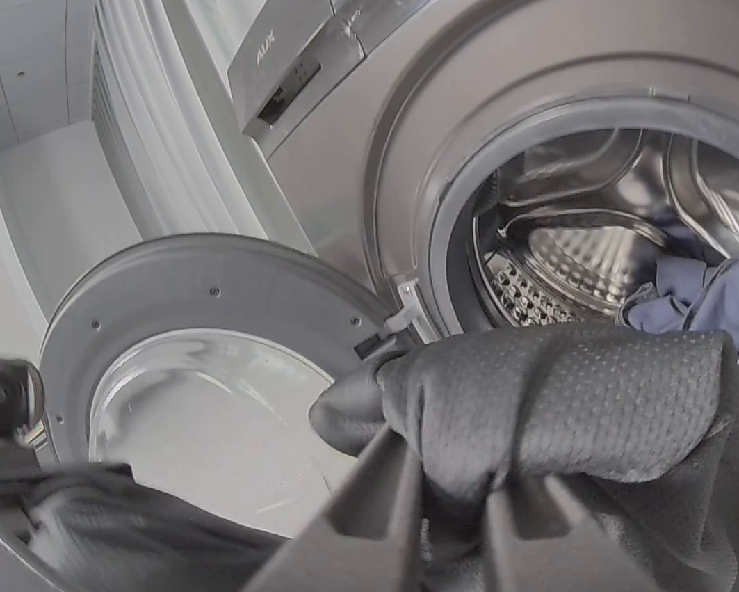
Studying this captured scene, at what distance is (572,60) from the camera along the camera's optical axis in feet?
0.485

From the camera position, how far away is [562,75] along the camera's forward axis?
0.157m

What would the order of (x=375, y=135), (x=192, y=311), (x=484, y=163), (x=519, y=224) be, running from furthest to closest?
(x=519, y=224) → (x=192, y=311) → (x=375, y=135) → (x=484, y=163)

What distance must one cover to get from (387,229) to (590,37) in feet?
0.767

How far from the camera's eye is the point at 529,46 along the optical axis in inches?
6.21

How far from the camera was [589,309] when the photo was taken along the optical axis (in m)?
0.555

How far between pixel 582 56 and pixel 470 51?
0.233ft

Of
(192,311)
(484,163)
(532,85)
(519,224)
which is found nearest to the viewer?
(532,85)

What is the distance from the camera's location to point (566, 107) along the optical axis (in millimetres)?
160

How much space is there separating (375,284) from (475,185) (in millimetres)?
175

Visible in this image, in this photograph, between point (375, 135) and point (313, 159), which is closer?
point (375, 135)

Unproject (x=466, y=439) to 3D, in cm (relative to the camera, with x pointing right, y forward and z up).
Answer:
(1.7, 6.7, -2.8)

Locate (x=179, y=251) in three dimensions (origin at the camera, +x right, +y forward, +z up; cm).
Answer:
(-17.3, 31.6, 3.3)

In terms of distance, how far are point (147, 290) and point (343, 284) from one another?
7.10 inches

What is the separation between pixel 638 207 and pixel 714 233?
11.3cm

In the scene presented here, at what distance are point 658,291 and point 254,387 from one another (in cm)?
48.4

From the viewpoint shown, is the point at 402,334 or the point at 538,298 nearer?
the point at 402,334

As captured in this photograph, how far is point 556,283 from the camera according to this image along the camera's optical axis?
57.8cm

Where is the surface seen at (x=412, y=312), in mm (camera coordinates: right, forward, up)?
(42, 364, -17)

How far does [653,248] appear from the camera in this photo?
418mm

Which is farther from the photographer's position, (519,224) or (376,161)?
(519,224)

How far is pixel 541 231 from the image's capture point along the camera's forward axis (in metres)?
0.539

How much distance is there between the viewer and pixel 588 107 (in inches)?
5.96
